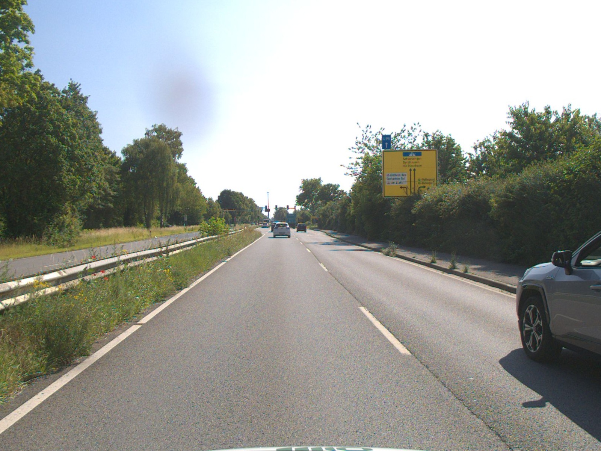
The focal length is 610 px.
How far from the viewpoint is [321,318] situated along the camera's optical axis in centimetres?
980

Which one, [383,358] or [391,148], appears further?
[391,148]

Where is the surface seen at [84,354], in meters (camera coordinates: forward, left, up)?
(6.55, 2.34, -1.33)

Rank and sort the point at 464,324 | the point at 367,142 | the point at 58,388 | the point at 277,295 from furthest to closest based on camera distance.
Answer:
the point at 367,142, the point at 277,295, the point at 464,324, the point at 58,388

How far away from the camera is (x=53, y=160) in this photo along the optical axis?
4273 cm

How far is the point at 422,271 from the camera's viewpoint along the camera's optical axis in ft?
64.0

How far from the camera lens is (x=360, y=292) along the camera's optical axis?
43.9 ft

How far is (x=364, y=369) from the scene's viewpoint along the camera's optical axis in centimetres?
645

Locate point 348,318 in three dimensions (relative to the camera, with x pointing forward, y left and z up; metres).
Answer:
(9.82, -0.77, -1.43)

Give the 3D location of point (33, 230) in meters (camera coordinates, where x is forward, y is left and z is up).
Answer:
(42.85, 18.97, -0.37)

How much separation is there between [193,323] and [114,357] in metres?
2.44

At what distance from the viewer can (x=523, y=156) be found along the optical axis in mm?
27188

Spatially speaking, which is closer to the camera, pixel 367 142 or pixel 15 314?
pixel 15 314

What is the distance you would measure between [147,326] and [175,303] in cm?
243

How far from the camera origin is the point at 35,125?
1843 inches

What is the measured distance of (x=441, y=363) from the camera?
271 inches

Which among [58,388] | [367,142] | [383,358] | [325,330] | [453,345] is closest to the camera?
[58,388]

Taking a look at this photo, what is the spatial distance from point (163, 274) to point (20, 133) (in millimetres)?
33468

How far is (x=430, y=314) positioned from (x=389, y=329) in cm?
180

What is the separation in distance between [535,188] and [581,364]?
14.1 m

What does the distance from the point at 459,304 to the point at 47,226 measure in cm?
3826

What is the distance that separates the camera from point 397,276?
17.8 meters

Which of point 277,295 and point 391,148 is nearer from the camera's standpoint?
point 277,295
